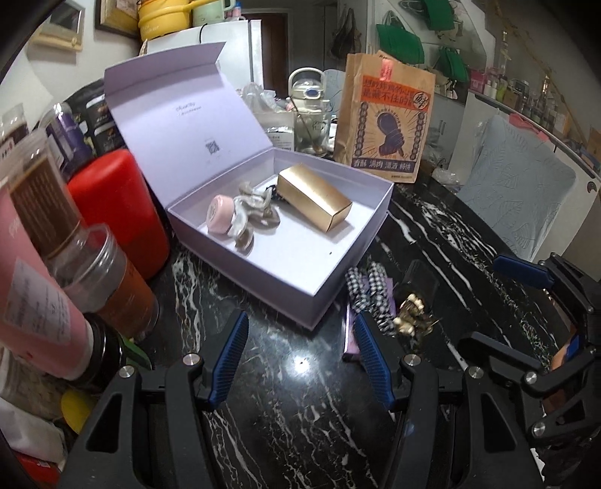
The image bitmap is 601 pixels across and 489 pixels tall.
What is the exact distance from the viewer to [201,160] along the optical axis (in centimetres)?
29.0

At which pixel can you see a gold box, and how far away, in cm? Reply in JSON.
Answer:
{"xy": [315, 195], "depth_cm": 28.9}

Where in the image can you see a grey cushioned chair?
[515, 188]

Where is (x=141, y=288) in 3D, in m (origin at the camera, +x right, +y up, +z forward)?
(-0.161, -0.035, 0.194)

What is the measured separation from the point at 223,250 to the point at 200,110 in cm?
24.8

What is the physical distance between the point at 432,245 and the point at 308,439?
29.0 cm

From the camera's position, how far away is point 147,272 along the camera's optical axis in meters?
0.241

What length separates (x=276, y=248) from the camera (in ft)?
0.937

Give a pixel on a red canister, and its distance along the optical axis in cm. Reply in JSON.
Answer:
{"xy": [116, 203], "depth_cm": 17.5}

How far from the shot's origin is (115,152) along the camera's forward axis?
0.604ft

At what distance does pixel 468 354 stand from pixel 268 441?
16.2 cm

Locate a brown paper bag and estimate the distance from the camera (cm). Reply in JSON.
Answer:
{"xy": [387, 116], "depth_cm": 31.5}

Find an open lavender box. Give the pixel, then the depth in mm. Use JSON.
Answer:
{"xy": [316, 308], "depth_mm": 199}

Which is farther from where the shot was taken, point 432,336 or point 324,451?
point 432,336

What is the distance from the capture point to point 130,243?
20.6 cm

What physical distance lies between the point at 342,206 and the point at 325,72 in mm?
835

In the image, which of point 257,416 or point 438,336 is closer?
point 257,416

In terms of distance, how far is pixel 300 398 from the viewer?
17.0cm

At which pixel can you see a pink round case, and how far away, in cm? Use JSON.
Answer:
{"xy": [219, 214], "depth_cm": 27.2}

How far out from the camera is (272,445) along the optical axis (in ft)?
0.460

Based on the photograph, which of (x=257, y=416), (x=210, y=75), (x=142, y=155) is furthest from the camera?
(x=210, y=75)

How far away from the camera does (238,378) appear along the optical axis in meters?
0.181

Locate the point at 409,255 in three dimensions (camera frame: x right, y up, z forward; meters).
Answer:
(0.146, -0.002, 0.281)
